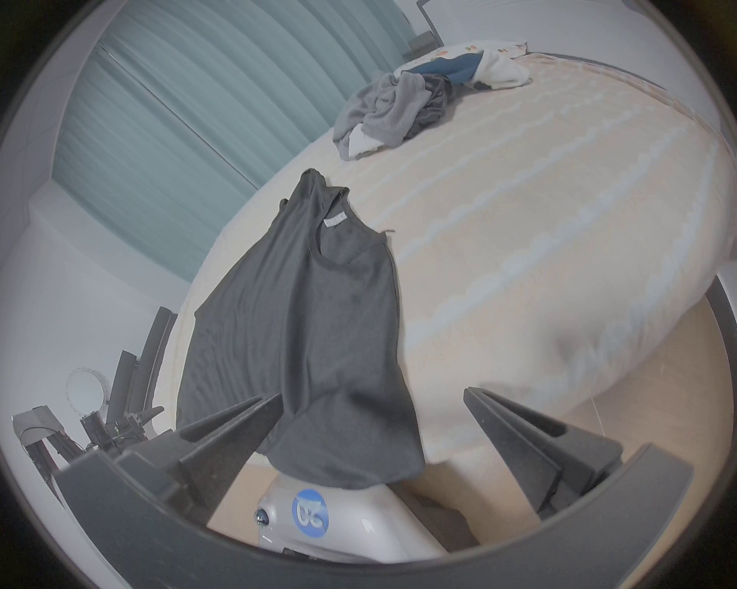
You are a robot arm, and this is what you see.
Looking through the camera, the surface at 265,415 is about 0.07 meters away.
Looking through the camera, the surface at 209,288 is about 0.61 meters away.
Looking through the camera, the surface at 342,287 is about 0.20 meters away.
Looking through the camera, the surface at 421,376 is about 0.12 meters away.
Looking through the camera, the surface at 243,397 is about 0.21 meters away.
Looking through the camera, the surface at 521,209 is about 0.13 meters away.
